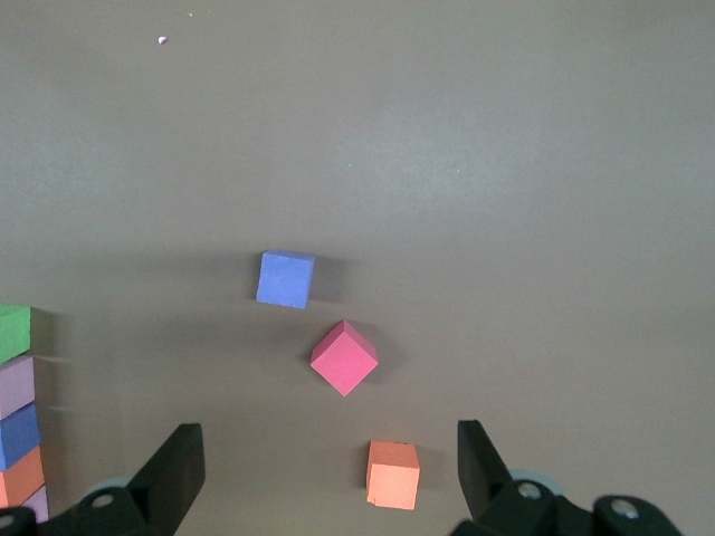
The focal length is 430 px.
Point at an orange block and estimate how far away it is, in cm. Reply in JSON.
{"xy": [393, 466], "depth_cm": 54.8}
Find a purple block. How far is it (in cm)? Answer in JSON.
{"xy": [16, 373], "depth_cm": 54.6}
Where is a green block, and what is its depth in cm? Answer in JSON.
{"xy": [13, 315], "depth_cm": 53.8}
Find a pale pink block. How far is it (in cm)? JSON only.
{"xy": [36, 499], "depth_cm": 58.8}
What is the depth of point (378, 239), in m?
0.559
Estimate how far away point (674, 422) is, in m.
0.605
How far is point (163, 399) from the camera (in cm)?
58.7
